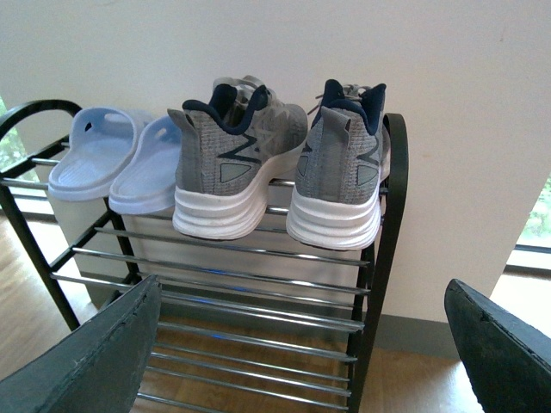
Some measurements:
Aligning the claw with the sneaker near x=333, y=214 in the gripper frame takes 3.9cm right and 7.4cm down.
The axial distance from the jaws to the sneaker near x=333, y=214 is 16.7cm.
